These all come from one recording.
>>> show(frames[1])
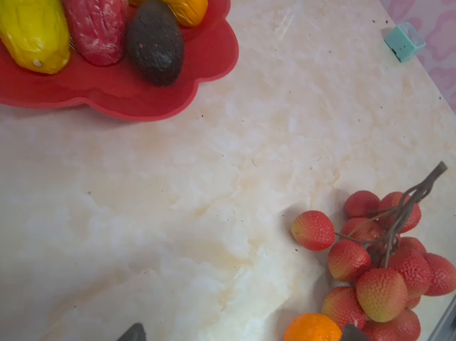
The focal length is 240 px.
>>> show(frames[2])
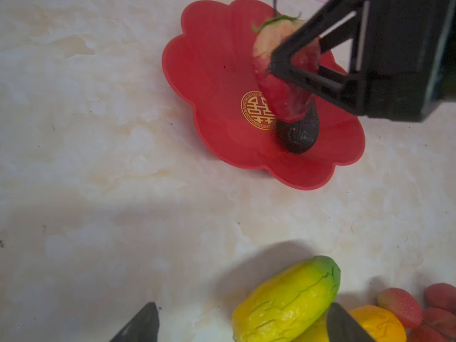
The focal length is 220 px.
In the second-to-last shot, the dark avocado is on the left.
